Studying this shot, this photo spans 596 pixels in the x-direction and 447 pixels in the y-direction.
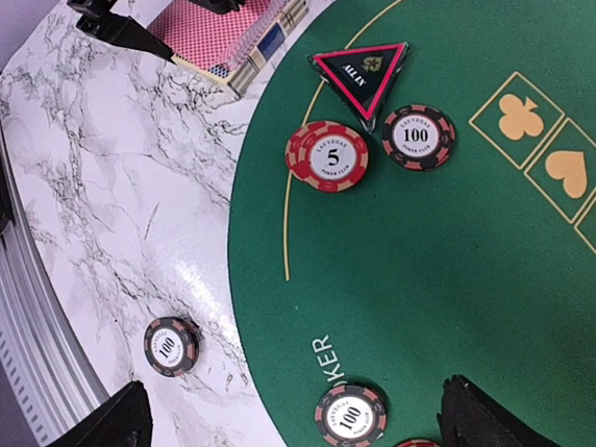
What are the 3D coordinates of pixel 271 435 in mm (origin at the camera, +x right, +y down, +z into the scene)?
(-16, 131, 196)

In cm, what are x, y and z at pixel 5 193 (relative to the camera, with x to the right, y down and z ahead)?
(-32.4, -3.4, 30.6)

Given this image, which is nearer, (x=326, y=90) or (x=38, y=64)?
(x=326, y=90)

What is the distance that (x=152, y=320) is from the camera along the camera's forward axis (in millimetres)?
231

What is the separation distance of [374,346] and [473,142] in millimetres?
132

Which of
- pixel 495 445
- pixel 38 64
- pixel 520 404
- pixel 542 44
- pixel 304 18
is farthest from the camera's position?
pixel 38 64

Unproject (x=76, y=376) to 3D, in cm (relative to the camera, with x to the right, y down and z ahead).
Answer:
(-18.5, 12.9, 24.3)

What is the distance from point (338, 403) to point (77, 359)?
215 millimetres

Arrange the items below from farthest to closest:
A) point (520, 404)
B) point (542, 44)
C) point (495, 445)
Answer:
point (542, 44)
point (520, 404)
point (495, 445)

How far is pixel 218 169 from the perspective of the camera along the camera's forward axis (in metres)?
0.237

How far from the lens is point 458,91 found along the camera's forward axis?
200 millimetres

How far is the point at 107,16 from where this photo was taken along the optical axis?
0.189 m

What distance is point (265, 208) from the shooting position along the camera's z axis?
22.0 centimetres

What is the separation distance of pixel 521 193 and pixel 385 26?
0.144m

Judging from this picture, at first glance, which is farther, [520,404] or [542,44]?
[542,44]

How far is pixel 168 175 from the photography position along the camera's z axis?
0.811 ft

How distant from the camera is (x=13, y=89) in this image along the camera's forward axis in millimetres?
354

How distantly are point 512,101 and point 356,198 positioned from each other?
0.392 feet

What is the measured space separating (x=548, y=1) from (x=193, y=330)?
0.355 metres

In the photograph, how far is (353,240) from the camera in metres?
0.203

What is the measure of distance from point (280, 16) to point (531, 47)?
0.178 meters

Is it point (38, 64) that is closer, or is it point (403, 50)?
point (403, 50)

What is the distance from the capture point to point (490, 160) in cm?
18.9
